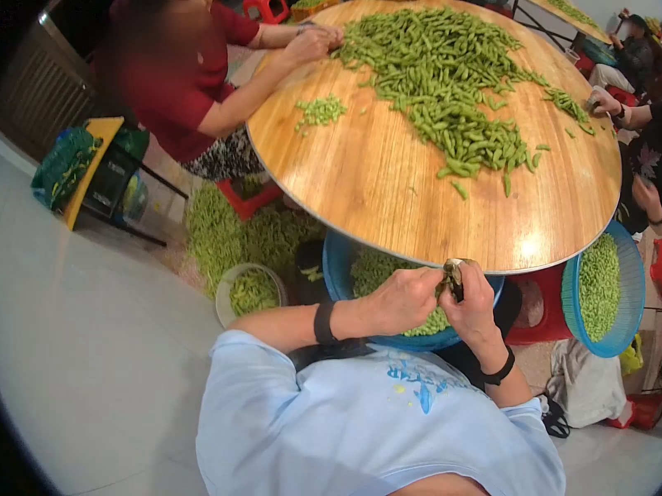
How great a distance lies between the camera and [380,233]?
41.3 centimetres

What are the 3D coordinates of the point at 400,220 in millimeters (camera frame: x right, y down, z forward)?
(116, -46, 411)

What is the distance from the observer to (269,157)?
0.497 m

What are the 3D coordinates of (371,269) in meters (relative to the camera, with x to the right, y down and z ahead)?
(0.107, 0.056, 0.665)

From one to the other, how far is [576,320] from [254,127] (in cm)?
93.1

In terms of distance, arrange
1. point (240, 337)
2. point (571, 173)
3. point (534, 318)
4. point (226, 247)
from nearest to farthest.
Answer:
1. point (240, 337)
2. point (571, 173)
3. point (534, 318)
4. point (226, 247)

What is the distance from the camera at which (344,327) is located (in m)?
0.315

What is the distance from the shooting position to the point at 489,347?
11.05 inches

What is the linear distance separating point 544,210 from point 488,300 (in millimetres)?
265

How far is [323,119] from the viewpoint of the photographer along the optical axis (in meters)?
0.490

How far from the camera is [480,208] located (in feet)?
1.265

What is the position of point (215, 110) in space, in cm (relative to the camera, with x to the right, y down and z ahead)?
(-28.8, -32.5, 50.4)

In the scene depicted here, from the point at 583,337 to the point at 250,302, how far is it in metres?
1.123

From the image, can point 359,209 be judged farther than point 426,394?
Yes

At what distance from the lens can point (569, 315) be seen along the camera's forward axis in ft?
1.438

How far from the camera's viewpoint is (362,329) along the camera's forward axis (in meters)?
0.304

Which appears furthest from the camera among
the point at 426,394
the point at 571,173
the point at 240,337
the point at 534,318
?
the point at 534,318

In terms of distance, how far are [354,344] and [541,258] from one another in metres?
0.361

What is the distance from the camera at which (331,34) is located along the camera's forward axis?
48.9 cm

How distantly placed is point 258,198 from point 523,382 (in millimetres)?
1300

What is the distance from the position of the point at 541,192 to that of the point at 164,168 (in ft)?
6.951

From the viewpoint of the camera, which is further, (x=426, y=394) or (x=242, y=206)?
(x=242, y=206)

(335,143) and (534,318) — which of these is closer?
(335,143)
